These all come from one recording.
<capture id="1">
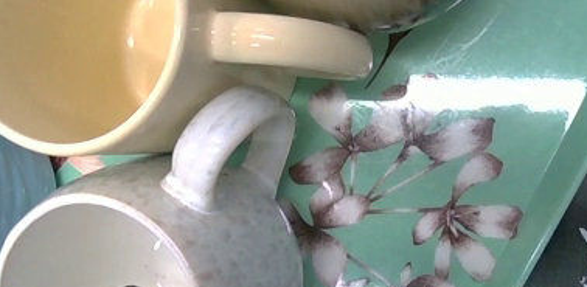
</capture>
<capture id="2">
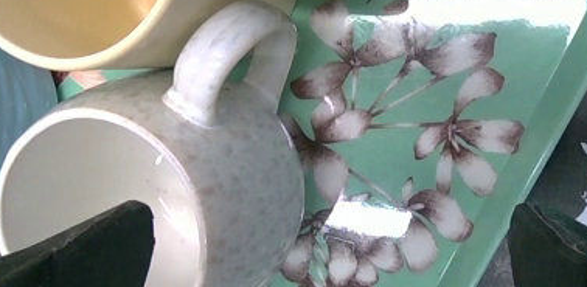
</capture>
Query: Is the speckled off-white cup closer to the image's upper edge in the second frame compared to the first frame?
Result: yes
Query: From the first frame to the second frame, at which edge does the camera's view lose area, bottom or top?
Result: top
